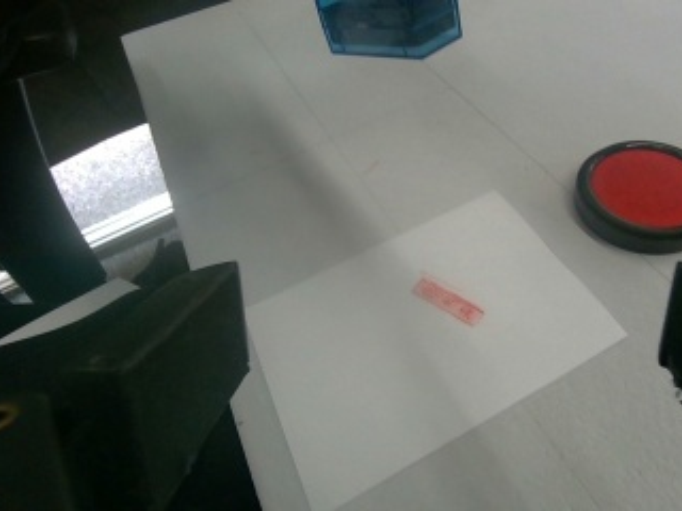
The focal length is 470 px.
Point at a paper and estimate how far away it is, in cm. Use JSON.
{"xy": [391, 373], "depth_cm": 20.2}
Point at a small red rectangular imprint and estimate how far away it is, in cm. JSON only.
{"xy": [431, 292], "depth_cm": 22.4}
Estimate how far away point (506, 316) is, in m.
0.212
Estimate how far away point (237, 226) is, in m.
0.266
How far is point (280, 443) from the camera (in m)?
0.190
